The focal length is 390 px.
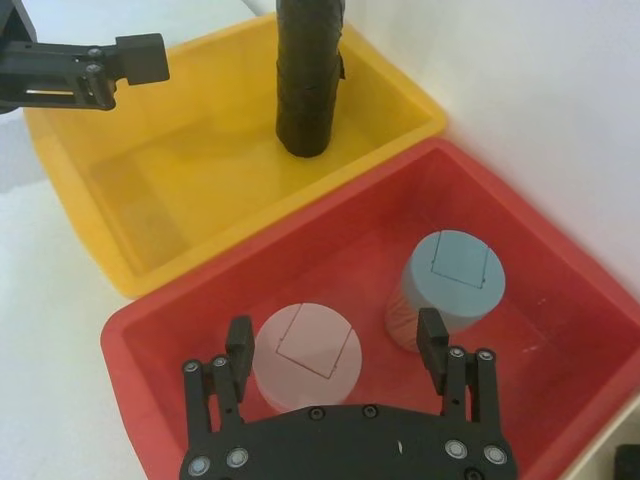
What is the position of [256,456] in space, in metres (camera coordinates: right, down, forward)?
(-0.017, 0.056, 0.101)

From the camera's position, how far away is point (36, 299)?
10.48 inches

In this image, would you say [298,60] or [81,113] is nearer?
[298,60]

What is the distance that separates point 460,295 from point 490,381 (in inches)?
2.34

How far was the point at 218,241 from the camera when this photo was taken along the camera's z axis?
21.5 centimetres

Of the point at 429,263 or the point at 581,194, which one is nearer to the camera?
the point at 429,263

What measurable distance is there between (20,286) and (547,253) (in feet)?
1.136

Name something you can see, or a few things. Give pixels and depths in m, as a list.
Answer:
- red bin (565, 261): 0.225 m

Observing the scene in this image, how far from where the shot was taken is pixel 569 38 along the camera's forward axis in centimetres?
19.4

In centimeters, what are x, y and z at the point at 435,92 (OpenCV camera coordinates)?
(8.2, -10.7, 28.3)

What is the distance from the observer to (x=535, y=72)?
0.710 ft

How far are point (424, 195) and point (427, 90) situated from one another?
7.7 cm

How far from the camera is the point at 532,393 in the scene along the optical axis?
0.803 feet

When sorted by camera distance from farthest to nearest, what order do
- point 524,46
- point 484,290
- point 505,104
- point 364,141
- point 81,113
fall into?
point 364,141 > point 81,113 > point 505,104 > point 524,46 > point 484,290

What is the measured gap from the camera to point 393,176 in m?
0.252

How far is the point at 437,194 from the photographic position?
0.923 ft

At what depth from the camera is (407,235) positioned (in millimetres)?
297
